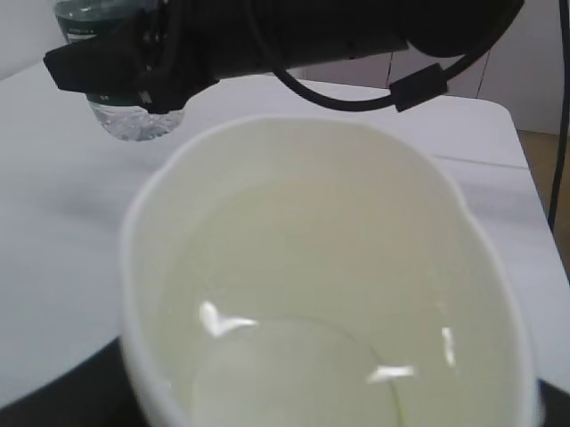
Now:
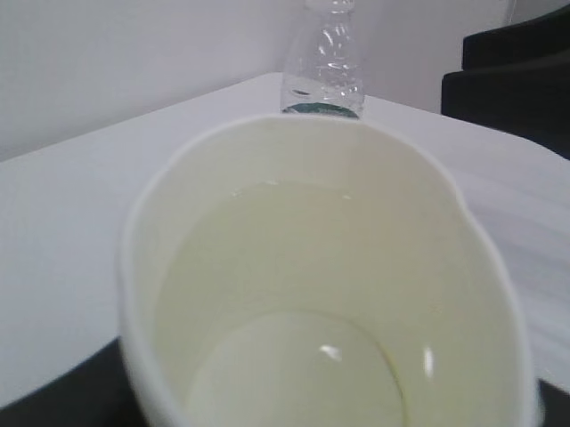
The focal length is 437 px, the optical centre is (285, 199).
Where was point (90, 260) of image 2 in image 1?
out of view
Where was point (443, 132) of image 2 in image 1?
[241, 89]
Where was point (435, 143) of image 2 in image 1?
[234, 101]
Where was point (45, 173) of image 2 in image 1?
out of view
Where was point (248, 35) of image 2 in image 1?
[11, 18]
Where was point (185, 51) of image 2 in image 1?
out of view
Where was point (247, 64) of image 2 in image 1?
[19, 51]
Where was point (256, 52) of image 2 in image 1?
[27, 36]
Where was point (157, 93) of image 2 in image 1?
out of view
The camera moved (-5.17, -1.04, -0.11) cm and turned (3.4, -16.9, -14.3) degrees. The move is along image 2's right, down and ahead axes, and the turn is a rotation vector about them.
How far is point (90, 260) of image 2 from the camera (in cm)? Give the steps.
Match in image 1: out of view, so can't triangulate
Depth ≈ 30.0 cm
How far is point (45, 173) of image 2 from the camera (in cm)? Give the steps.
Match in image 1: out of view, so can't triangulate
Depth ≈ 39.1 cm
